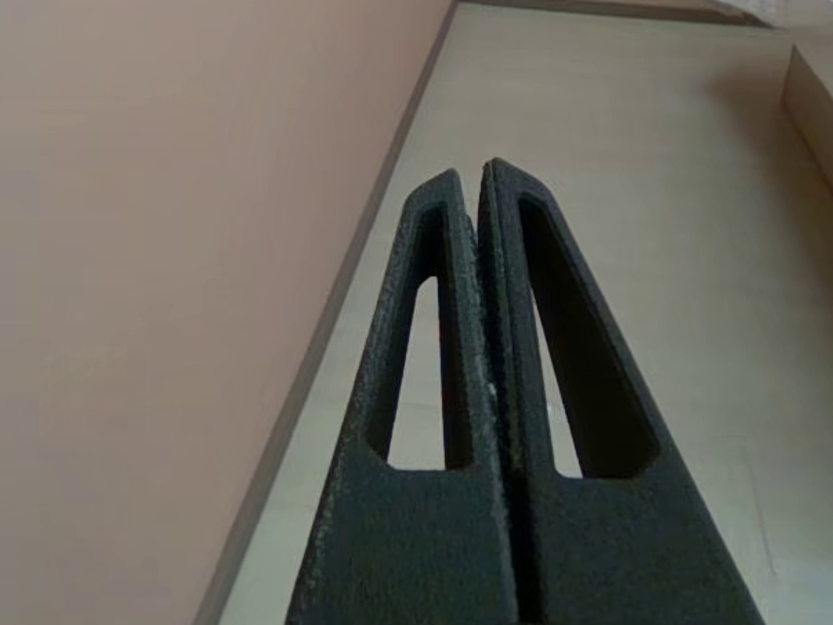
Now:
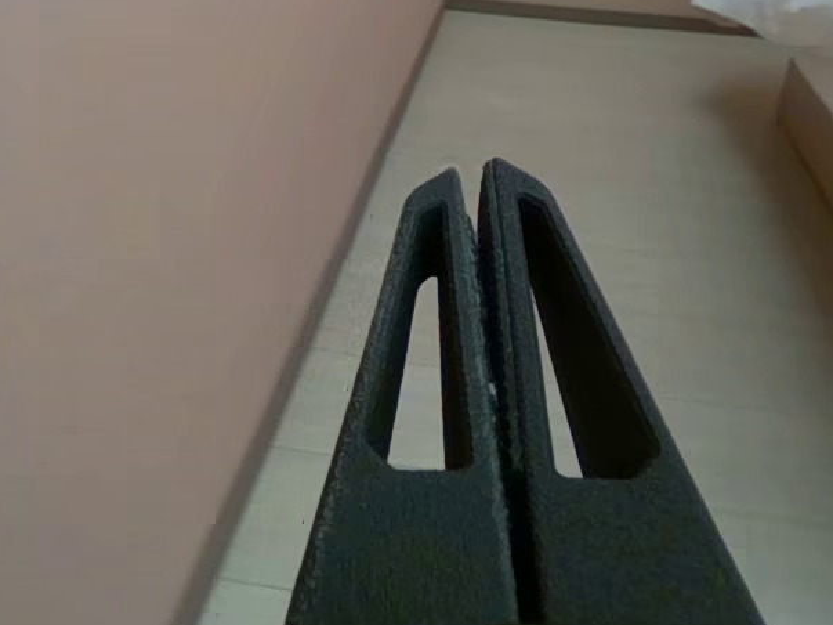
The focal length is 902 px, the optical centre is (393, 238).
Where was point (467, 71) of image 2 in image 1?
[480, 61]
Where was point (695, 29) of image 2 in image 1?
[703, 20]
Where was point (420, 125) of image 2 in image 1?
[437, 111]
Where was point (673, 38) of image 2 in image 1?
[681, 28]
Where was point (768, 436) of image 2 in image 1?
[770, 390]
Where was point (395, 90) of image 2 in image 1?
[413, 77]
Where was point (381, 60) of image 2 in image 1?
[401, 47]
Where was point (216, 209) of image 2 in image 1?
[264, 170]
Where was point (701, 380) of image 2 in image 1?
[707, 341]
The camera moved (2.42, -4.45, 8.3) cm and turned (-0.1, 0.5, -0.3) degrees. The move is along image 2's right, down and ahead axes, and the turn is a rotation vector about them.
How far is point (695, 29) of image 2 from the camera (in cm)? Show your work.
Same point in image 1: (703, 20)
Lens distortion: small
Without the rotation = (703, 20) rotated by (0.1, -0.5, 0.3) degrees = (695, 21)
Parallax in y = 21 - 29 = -8 px, too small to triangulate
Depth by eye ≈ 257.0 cm
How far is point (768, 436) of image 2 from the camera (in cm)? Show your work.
Same point in image 1: (770, 390)
Lens distortion: small
Without the rotation = (770, 390) rotated by (0.1, -0.5, 0.3) degrees = (760, 390)
Parallax in y = 390 - 436 = -46 px
Pixels from centre = 390 - 238 = 152 px
Depth = (focal length · move down - pixels from centre · move ahead) / parallax = (902 · (-4.45) - 152 · 8.3) / (-46) = (-4013.9 - 1261.6) / (-46) = -5275.5 / (-46) = 114.7 cm
